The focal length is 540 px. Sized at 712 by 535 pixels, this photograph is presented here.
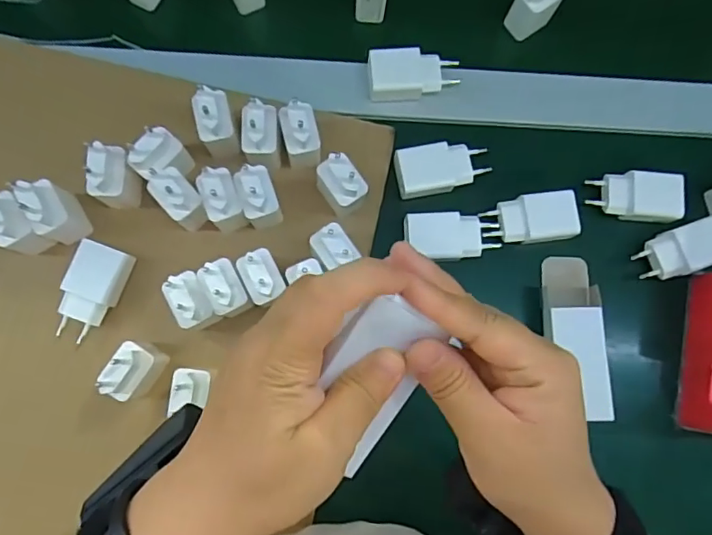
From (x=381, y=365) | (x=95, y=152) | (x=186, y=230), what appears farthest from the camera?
(x=186, y=230)

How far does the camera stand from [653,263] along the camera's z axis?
456 mm

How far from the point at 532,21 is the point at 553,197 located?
0.593 ft

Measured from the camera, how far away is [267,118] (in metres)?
0.415

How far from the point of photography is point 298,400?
0.197 meters

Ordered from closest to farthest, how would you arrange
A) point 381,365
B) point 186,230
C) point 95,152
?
point 381,365
point 95,152
point 186,230

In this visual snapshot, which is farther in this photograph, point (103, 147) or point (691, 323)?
point (691, 323)

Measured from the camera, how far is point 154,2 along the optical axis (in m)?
0.488

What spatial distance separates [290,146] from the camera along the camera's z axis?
420mm

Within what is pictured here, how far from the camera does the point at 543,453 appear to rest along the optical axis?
211 mm

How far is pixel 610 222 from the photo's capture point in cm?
47.0

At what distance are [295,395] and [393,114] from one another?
34.2cm

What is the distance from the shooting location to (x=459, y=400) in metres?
0.219

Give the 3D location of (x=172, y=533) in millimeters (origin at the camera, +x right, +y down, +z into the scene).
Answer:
(-71, 103, 208)

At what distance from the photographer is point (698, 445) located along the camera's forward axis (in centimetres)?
43.6

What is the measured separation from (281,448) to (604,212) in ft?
1.270

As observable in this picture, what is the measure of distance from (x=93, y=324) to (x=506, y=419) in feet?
1.117

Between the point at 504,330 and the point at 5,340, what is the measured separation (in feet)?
1.852

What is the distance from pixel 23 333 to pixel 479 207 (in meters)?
0.499

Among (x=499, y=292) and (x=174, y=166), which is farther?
(x=499, y=292)

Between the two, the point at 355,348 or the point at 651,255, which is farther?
the point at 651,255

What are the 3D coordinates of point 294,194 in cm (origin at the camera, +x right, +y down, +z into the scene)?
(-5.3, -6.3, 46.2)

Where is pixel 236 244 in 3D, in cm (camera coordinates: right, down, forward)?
(-10.1, -1.9, 45.5)
